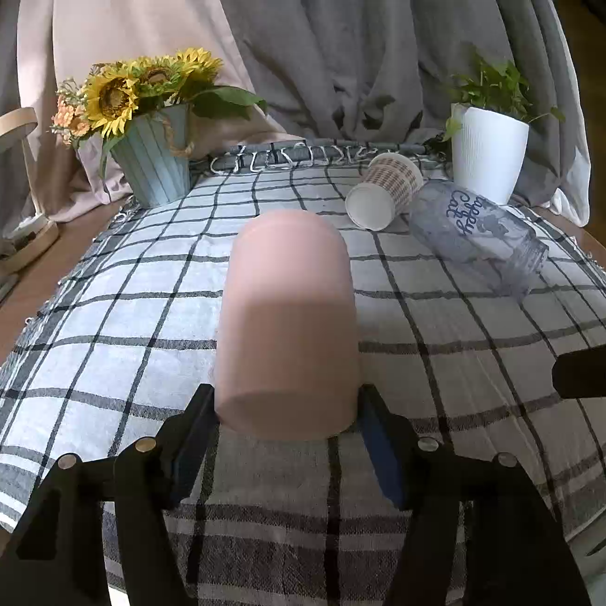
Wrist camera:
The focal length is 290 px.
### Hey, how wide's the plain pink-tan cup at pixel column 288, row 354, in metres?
Roughly 0.059 metres.

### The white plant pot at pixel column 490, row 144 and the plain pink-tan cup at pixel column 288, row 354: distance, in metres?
Roughly 0.450 metres.

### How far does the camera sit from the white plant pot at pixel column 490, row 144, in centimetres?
Roughly 28.9 centimetres.

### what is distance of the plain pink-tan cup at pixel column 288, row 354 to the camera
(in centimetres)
Roughly 10.2 centimetres.

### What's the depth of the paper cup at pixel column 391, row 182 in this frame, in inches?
Roughly 10.2 inches.

